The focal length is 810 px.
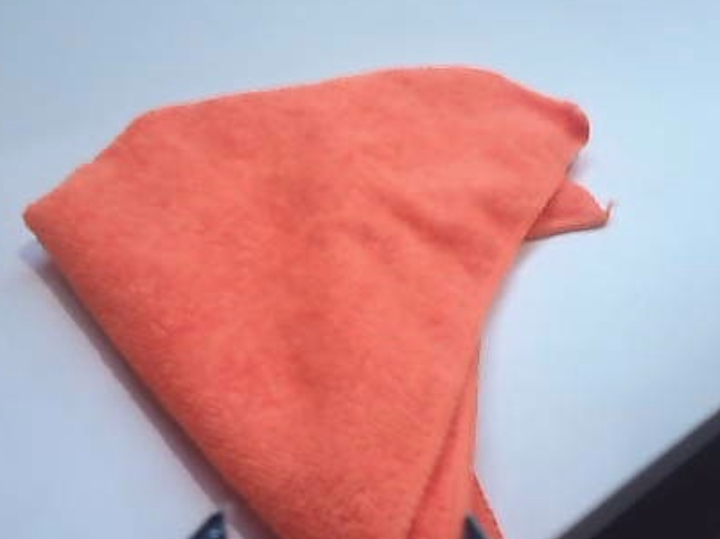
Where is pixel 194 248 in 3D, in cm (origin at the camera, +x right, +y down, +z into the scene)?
(-5.1, -0.7, 25.8)

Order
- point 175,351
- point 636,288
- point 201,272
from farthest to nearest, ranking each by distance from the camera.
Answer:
point 636,288 > point 201,272 > point 175,351

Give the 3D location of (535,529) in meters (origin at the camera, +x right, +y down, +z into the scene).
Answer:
(0.047, 0.069, 0.218)

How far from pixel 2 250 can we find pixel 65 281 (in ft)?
0.081

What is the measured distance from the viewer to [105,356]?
245 mm

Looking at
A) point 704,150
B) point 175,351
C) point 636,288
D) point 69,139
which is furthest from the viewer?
point 704,150

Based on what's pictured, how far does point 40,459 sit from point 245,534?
5.7 centimetres

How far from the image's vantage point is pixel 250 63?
0.363 meters

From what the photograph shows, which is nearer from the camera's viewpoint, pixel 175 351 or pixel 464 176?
pixel 175 351

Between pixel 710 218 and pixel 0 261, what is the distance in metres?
0.258

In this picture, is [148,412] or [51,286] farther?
[51,286]

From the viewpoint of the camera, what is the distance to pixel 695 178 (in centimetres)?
33.6

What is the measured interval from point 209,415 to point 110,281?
0.177 ft

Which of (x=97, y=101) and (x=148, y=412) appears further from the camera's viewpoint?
(x=97, y=101)

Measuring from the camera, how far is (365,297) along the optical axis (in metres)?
0.243

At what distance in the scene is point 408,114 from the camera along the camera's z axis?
32.1 cm

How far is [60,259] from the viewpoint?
0.253 meters

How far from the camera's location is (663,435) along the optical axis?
242mm

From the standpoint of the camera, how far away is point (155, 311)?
0.235 metres

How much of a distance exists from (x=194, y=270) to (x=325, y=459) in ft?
0.254

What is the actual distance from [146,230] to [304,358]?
0.069 meters

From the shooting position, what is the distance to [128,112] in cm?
32.8

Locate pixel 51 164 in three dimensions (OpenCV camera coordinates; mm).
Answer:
(-110, -38, 301)
